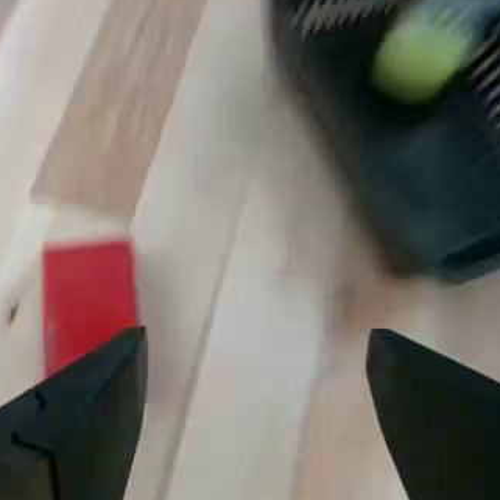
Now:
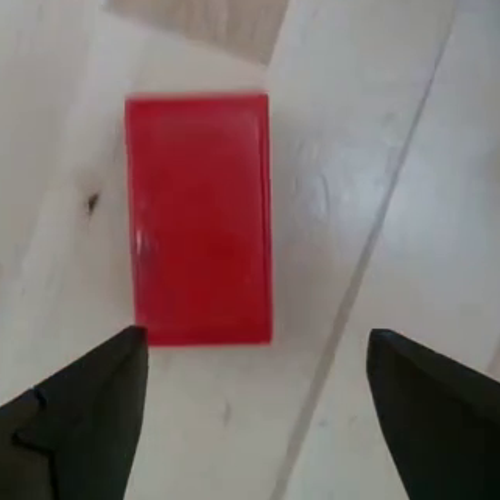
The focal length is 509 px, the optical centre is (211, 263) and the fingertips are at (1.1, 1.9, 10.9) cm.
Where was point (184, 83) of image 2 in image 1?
[79, 236]
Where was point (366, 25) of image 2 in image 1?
[192, 197]
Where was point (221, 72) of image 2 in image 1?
[102, 229]
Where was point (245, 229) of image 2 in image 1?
[122, 320]
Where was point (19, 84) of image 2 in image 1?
out of view
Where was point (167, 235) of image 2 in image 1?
[70, 325]
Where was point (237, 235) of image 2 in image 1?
[117, 324]
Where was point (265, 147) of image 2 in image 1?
[132, 273]
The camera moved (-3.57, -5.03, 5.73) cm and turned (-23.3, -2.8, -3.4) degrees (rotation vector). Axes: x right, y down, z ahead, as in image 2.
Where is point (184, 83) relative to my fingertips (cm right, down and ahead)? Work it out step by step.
In image 1: (79, 236)
Lens distortion: small
Corrected for the turn = (79, 236) rotated by (23.3, 2.8, 3.4) degrees = (100, 5)
Shift in x = 100 − 184 = -84 px
Pixels from centre = 100 − 211 = -111 px
Depth = (focal length × move right − pixels from centre × move ahead) / shift = (509 × (-3.57) − (-111) × 5.73) / (-84) = (-1817.13 − (-636.03)) / (-84) = -1181.1 / (-84) = 14.1 cm
Right of the camera = (x − centre x) × depth / focal length = (184 − 211) × 14.1 / 509 = -0.7 cm
Down from the camera = (y − centre y) × depth / focal length = (83 − 263) × 14.1 / 509 = -5.0 cm
Offset = (right, down, depth) − fingertips = (-0.7, -5.0, 14.1) − (1.1, 1.9, 10.9) = (-1.8, -6.9, 3.2) cm
Between the fingers? no
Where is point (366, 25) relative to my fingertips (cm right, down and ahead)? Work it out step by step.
In image 1: (192, 197)
Lens distortion: small
Corrected for the turn = (192, 197) rotated by (23.3, 2.8, 3.4) degrees = (228, -39)
Shift in x = 228 − 366 = -138 px
Pixels from centre = 228 − 211 = 17 px
Depth = (focal length × move right − pixels from centre × move ahead) / shift = (509 × (-3.57) − 17 × 5.73) / (-138) = (-1817.13 − 97.41) / (-138) = -1914.54 / (-138) = 13.9 cm
Right of the camera = (x − centre x) × depth / focal length = (366 − 211) × 13.9 / 509 = 4.2 cm
Down from the camera = (y − centre y) × depth / focal length = (25 − 263) × 13.9 / 509 = -6.5 cm
Offset = (right, down, depth) − fingertips = (4.2, -6.5, 13.9) − (1.1, 1.9, 10.9) = (3.1, -8.4, 3.0) cm
Between the fingers? no
